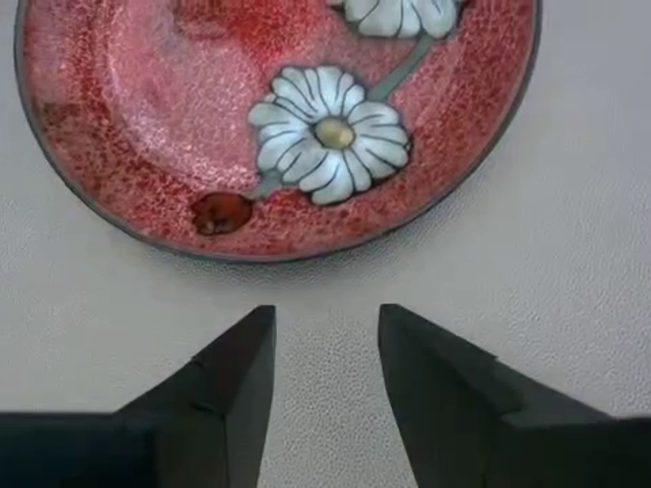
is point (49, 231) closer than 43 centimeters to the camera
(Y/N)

Y

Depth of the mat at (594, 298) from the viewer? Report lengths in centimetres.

It's about 17.8 centimeters away.

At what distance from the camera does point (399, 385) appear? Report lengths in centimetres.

That's 9.2 centimeters.

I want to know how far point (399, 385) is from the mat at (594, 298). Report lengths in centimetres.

That's roughly 12.4 centimeters.

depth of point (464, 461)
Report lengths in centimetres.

6.8 centimeters from the camera.

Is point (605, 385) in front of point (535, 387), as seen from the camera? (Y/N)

N

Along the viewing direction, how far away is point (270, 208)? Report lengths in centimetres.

Maybe 17.2 centimeters.

